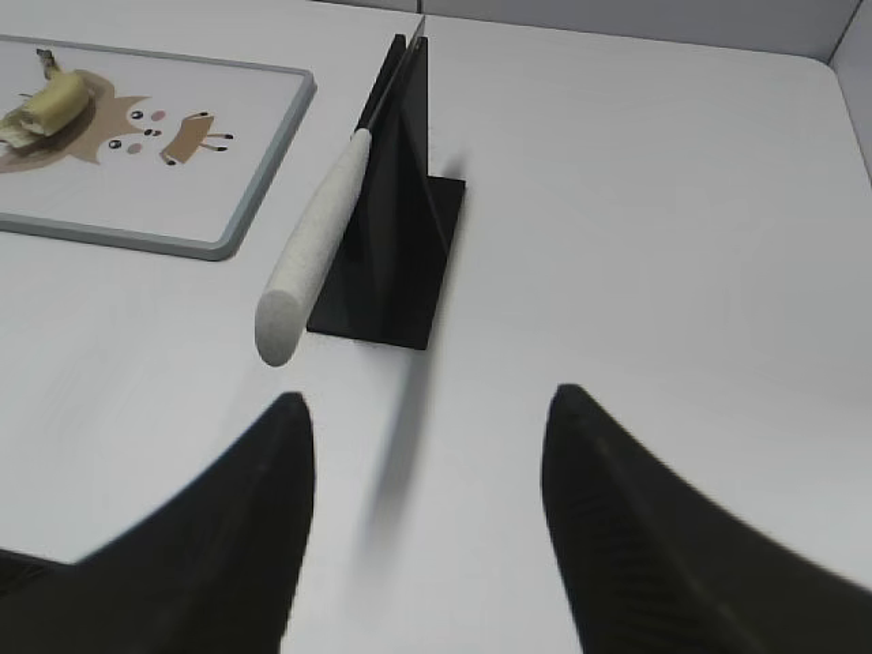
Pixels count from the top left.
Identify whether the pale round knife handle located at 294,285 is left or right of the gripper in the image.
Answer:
Left, no doubt.
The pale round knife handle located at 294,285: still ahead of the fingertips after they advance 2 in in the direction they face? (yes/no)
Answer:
Yes
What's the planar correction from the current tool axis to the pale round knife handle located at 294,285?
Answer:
Move 2.0 in to the left and 1.1 in down.
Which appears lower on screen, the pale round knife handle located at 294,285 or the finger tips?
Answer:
The finger tips are lower in the picture.
